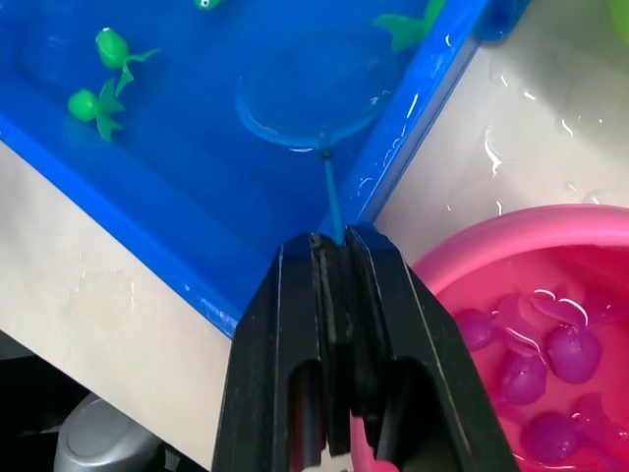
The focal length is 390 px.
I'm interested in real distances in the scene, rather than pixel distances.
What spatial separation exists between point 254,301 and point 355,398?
24mm

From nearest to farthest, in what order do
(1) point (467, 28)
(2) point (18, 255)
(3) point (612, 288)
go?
(1) point (467, 28), (3) point (612, 288), (2) point (18, 255)

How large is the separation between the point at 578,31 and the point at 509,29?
0.028m

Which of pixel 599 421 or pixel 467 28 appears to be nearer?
pixel 467 28

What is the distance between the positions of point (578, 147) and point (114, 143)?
0.755 ft

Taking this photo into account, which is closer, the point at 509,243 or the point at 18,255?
the point at 509,243

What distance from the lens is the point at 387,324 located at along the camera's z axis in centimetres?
6.2

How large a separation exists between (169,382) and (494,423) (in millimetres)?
228

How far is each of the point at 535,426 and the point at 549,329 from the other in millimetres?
40

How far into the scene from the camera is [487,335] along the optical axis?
0.159 m

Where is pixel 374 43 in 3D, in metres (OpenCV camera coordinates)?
(0.027, -0.084, 0.169)

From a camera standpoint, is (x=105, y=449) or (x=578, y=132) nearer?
(x=578, y=132)

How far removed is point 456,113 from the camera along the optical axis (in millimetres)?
174

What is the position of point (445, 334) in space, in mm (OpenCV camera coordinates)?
(21, 16, 62)

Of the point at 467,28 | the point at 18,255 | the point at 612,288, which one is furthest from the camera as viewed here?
the point at 18,255

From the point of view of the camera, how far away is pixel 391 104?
112mm

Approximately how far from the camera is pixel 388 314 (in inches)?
2.48

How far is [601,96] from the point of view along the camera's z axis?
0.158 meters

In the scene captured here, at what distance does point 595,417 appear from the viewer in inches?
5.99

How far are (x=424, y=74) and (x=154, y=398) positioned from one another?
0.796ft

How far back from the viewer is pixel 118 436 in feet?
1.100

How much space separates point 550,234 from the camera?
10.2 centimetres

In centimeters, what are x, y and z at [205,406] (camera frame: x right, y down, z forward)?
(-6.5, 10.4, 22.9)
